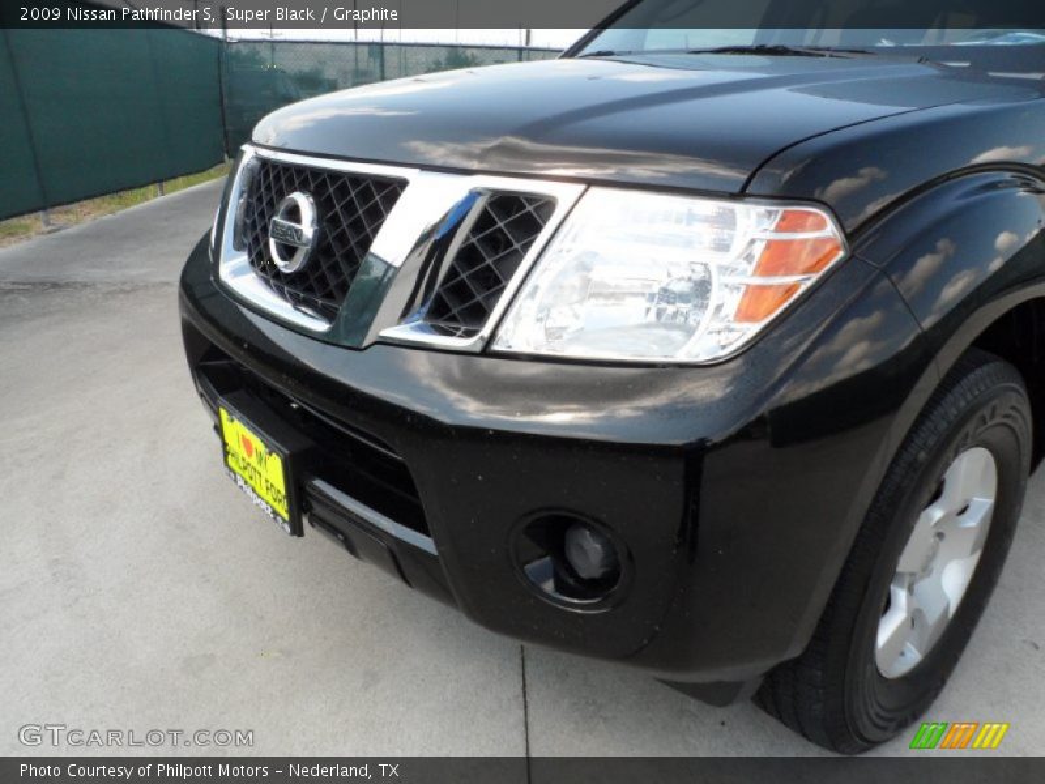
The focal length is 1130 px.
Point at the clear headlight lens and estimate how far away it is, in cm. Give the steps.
Position in the image: (666, 277)
Edges: (510, 309), (841, 241)
Span in the image = √((841 − 510)² + (309 − 241)²) = 338 px
True span ≈ 48.9 cm
Depth = focal length × true span ÷ span in the image = 1130 × 48.9 ÷ 338 = 163.5 cm
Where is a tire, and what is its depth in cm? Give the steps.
Position in the image: (873, 570)
Edges: (822, 742), (1010, 366)
Span in the image = √((1010 − 822)² + (742 − 366)²) = 420 px
True span ≈ 67.4 cm
Depth = focal length × true span ÷ span in the image = 1130 × 67.4 ÷ 420 = 181.3 cm
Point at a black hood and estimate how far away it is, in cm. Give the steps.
Position in the image: (614, 118)
Edges: (254, 139), (996, 92)
Span in the image = √((996 − 254)² + (139 − 92)²) = 743 px
True span ≈ 123.9 cm
Depth = focal length × true span ÷ span in the image = 1130 × 123.9 ÷ 743 = 188.4 cm
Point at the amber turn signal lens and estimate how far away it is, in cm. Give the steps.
Position in the image: (788, 263)
Edges: (742, 322), (824, 217)
Span in the image = √((824 − 742)² + (322 − 217)²) = 133 px
True span ≈ 18.8 cm
Depth = focal length × true span ÷ span in the image = 1130 × 18.8 ÷ 133 = 159.7 cm
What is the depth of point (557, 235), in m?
1.676
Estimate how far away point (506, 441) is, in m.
1.626
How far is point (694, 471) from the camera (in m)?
1.534
